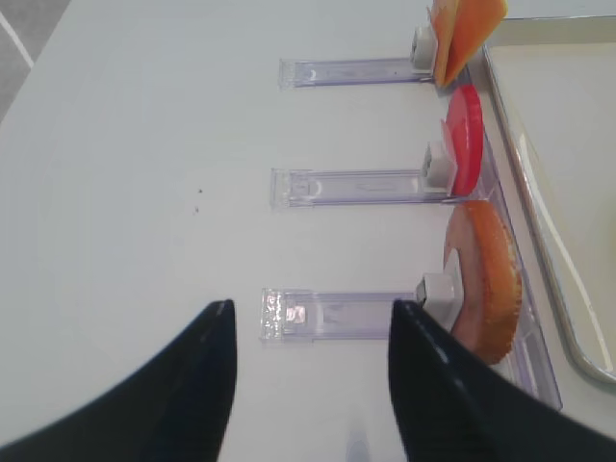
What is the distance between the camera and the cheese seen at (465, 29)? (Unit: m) 0.413 meters.
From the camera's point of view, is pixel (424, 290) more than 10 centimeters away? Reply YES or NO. YES.
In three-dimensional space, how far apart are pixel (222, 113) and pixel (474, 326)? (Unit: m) 0.310 meters.
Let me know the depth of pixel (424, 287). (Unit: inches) 11.7 inches.
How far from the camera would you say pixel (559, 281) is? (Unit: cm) 32.7 centimeters.
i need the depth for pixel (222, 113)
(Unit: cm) 45.9 centimeters.
